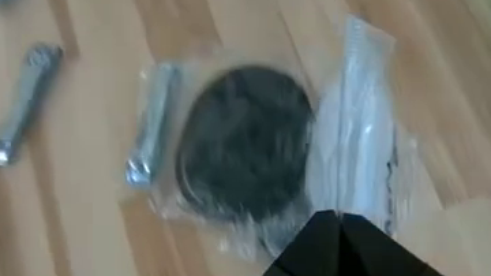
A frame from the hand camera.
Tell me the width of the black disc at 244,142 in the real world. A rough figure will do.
Probably around 8 centimetres.
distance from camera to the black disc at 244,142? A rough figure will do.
That's 26 centimetres.
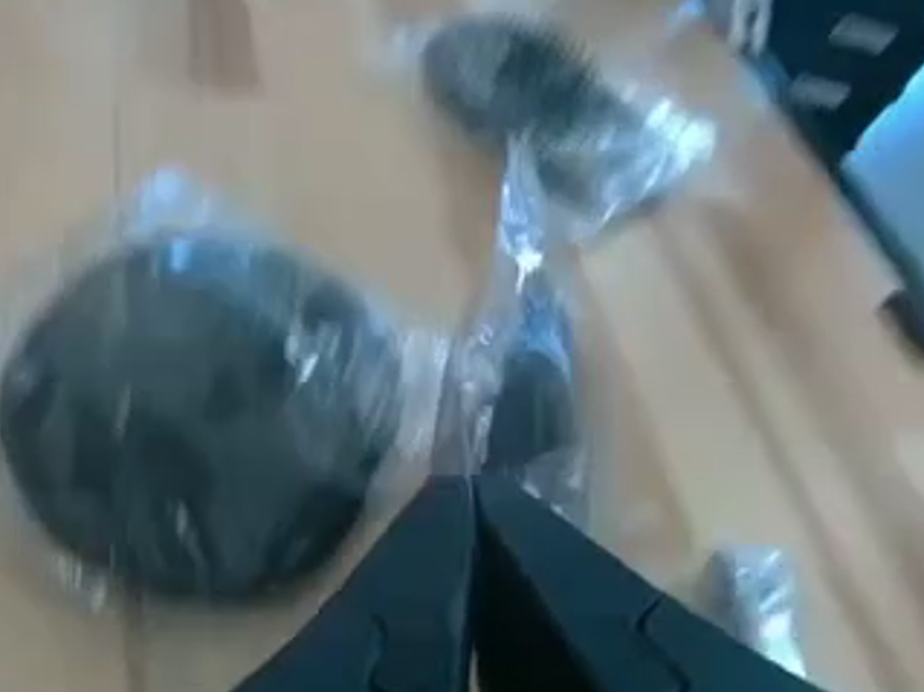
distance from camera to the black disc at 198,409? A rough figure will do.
That's 18 centimetres.
